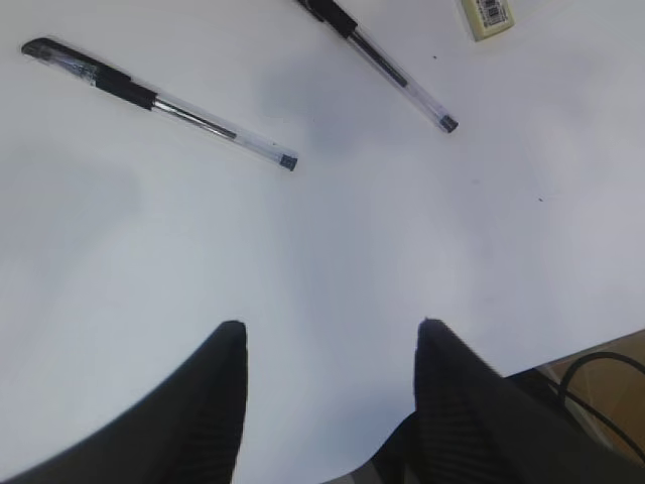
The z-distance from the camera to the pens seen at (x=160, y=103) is 271 millimetres.
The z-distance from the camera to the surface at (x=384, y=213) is 299 millimetres.
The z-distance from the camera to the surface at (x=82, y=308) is 271 millimetres.
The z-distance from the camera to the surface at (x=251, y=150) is 283 millimetres.
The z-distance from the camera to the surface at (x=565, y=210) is 322 millimetres.
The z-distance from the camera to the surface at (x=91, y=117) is 266 millimetres.
